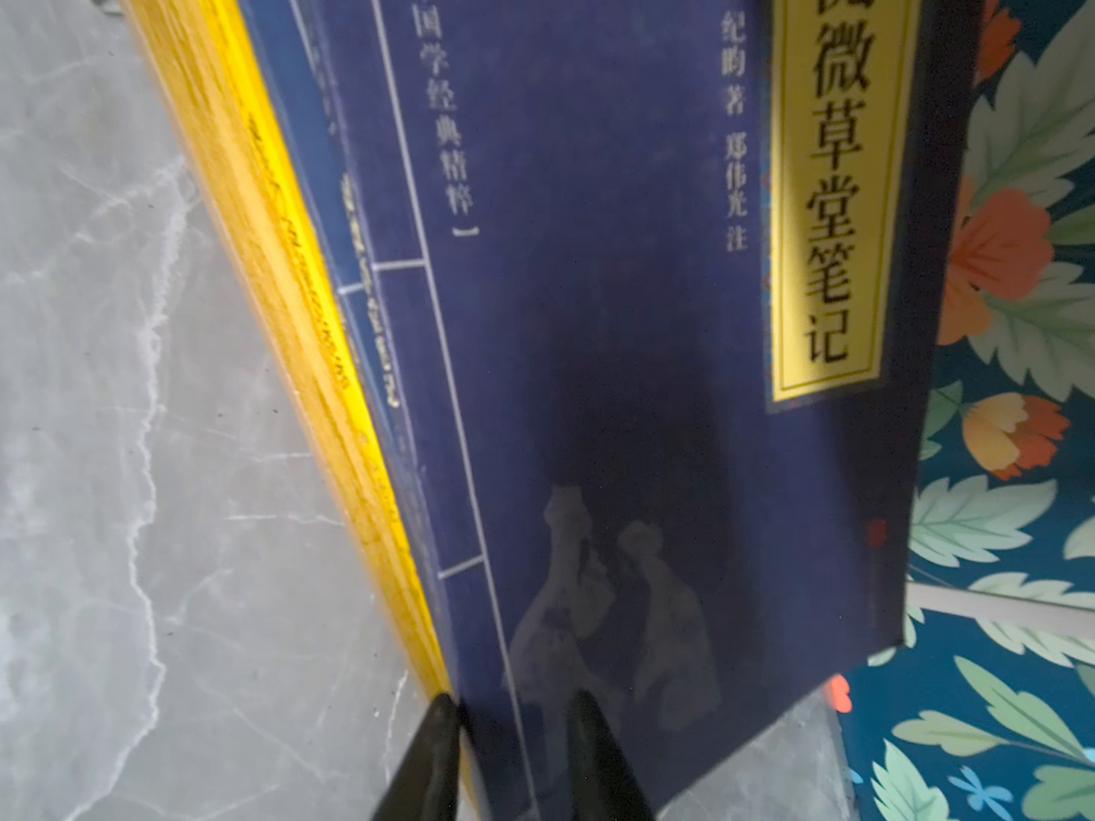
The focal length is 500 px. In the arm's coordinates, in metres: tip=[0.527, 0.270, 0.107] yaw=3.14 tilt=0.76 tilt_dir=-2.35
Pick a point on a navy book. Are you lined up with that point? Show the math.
Navy book: at (634, 201)
Going straight down, the gripper lands at: (502, 715)
Error right in the picture ≈ 0.018 m
Error up in the picture ≈ 0.090 m
Picture right, in the arm's axes = (cos(yaw), sin(yaw)) = (cos(3.14), sin(3.14)) = (-1.000, 0.002)
Picture up, in the arm's axes = (-sin(yaw), cos(yaw)) = (-0.002, -1.000)
Move = error right × picture right + error up × picture up = 0.018 × (-1.000, 0.002) + 0.090 × (-0.002, -1.000) = (-0.018, -0.090) m
New position = tip + move = (0.527, 0.270) + (-0.018, -0.090) = (0.509, 0.180) m
Distance to move = √((-0.018)² + (-0.090)²) = 0.092 m
Lined up (within 0.02 m)? 0.092 ≥ 0.02, so no
